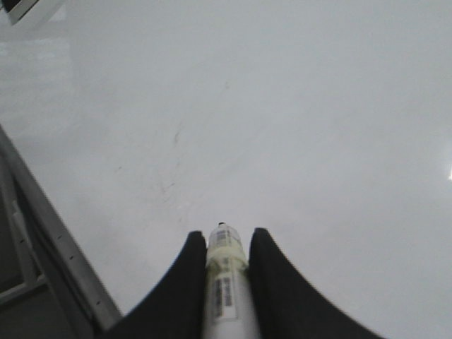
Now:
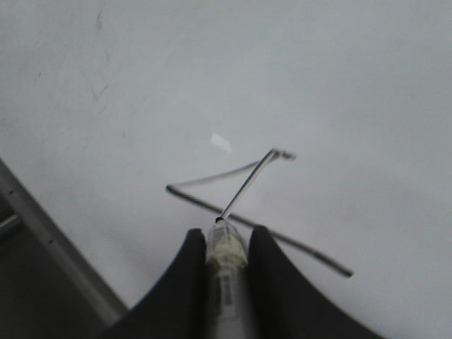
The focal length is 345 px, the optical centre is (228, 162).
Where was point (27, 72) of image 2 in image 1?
[110, 165]
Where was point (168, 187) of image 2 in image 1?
hidden
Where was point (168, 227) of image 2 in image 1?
hidden
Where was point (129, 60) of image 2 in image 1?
[194, 169]
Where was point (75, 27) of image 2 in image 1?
[156, 141]
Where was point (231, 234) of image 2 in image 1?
moved
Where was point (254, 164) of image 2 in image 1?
hidden
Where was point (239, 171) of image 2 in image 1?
hidden
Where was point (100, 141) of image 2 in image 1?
[160, 222]
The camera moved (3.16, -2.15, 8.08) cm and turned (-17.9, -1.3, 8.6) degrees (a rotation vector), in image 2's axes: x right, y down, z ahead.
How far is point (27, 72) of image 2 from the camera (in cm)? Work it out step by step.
Same point in image 1: (110, 165)
Lens distortion: small
Without the rotation = (110, 165) rotated by (17.9, 1.3, -8.6) degrees = (108, 73)
Disparity in x = 108 - 27 = 81 px
Pixels from centre = 108 - 228 = -120 px
Depth = (focal length * move right - pixels from centre * move ahead) / disparity = (345 * 3.16 - (-120) * 8.08) / 81 = (1090.2 - (-969.6)) / 81 = 2059.8 / 81 = 25.4 cm
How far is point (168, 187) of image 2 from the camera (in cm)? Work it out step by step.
Same point in image 1: hidden, so can't triangulate
Depth ≈ 19.7 cm
